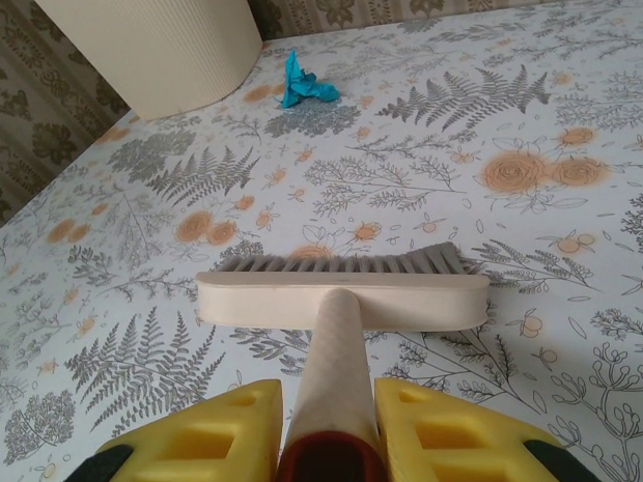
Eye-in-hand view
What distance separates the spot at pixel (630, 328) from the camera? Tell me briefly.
It's 8.3 inches away.
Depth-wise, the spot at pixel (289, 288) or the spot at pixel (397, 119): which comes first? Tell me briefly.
Going with the spot at pixel (289, 288).
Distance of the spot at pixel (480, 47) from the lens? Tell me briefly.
17.0 inches.
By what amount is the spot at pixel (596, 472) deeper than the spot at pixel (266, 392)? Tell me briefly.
About 3.8 inches.
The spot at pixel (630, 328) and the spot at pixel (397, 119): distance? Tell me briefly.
Looks like 10.5 inches.
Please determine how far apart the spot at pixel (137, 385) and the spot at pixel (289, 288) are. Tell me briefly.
Estimated: 7.1 inches.
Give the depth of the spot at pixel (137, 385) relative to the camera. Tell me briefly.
Somewhere near 11.8 inches.
